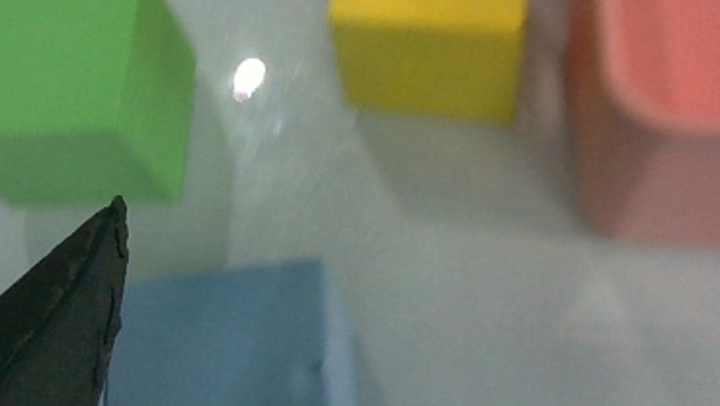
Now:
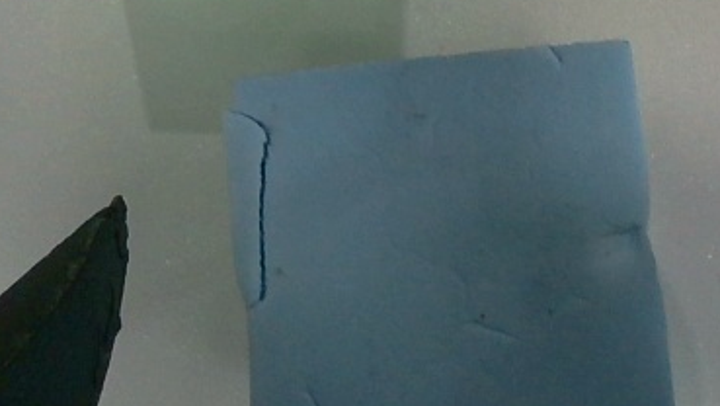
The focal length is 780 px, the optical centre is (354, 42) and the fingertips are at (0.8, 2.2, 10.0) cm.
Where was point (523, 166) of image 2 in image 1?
[259, 337]
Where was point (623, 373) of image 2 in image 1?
out of view
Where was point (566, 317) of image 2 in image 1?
out of view
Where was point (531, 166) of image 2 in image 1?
[263, 337]
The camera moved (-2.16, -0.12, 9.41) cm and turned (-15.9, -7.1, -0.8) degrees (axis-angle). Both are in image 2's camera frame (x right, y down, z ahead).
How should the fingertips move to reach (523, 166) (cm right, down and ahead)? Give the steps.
Same point in image 1: (259, 337)
Lens distortion: small
Without the rotation = (259, 337) rotated by (15.9, 7.1, 0.8) degrees = (357, 106)
Disparity in x = 357 - 523 = -166 px
Pixels from centre = 357 - 354 = 3 px
Depth = (focal length * move right - pixels from centre * move ahead) / disparity = (780 * (-2.16) - 3 * 9.41) / (-166) = (-1684.8 - 28.23) / (-166) = -1713.03 / (-166) = 10.3 cm
Right of the camera = (x - centre x) * depth / focal length = (523 - 354) * 10.3 / 780 = 2.2 cm
Down from the camera = (y - centre y) * depth / focal length = (166 - 42) * 10.3 / 780 = 1.6 cm
From the fingertips = (right, down, depth) - fingertips = (2.2, 1.6, 10.3) - (0.8, 2.2, 10.0) = (1.4, -0.6, 0.3) cm
Would closing now pinch that exact spot? maybe
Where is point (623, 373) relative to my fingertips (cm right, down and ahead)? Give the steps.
Same point in image 1: out of view, so can't triangulate
Estimated depth ≈ 9.8 cm
Right of the camera = (x - centre x) * depth / focal length = (623 - 354) * 9.8 / 780 = 3.4 cm
Down from the camera = (y - centre y) * depth / focal length = (373 - 42) * 9.8 / 780 = 4.2 cm
From the fingertips = (right, down, depth) - fingertips = (3.4, 4.2, 9.8) - (0.8, 2.2, 10.0) = (2.6, 2.0, -0.2) cm
Would closing now pinch that exact spot? maybe
